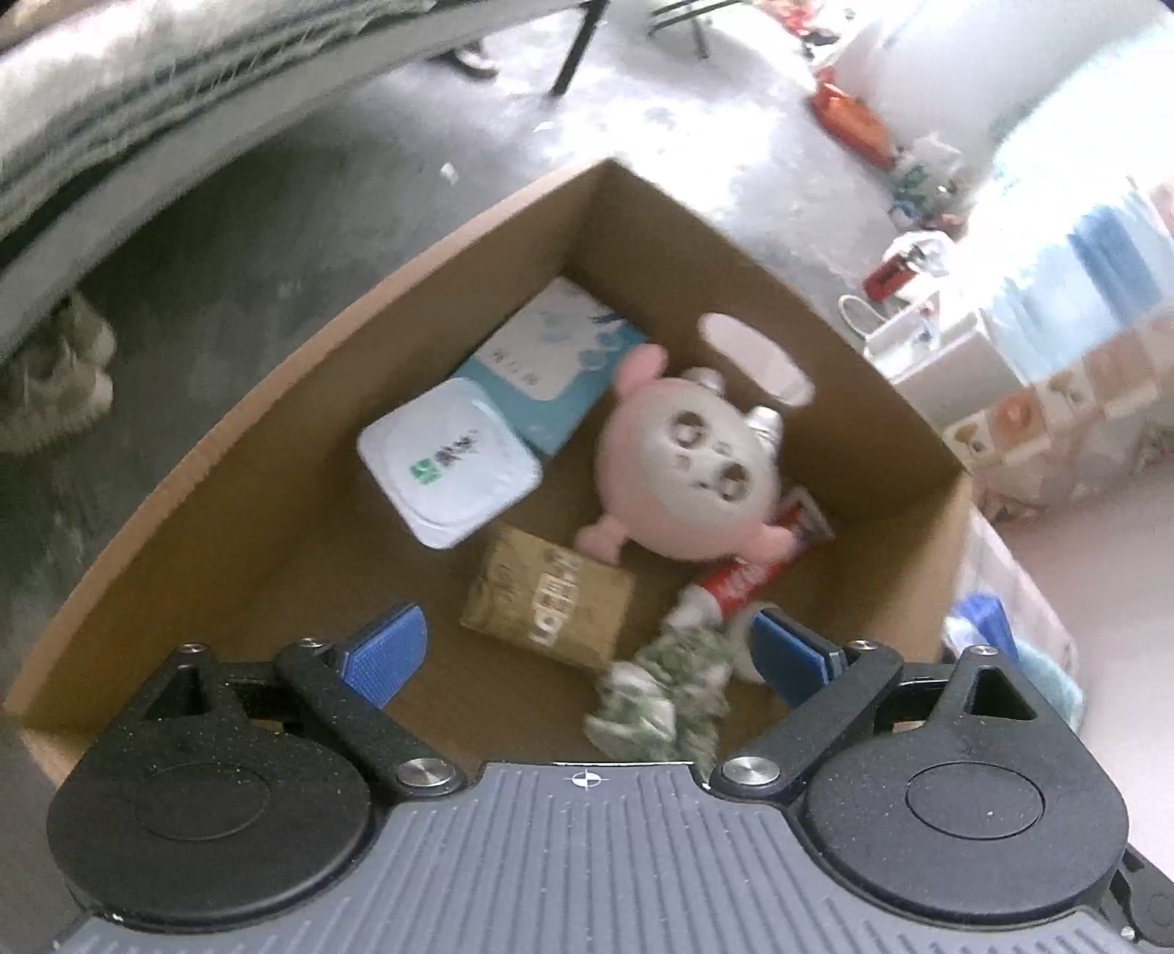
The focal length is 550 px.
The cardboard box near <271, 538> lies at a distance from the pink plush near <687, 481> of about 18.4 cm.
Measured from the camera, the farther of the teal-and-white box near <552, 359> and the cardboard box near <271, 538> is the teal-and-white box.
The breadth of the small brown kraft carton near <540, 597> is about 7.0 cm.
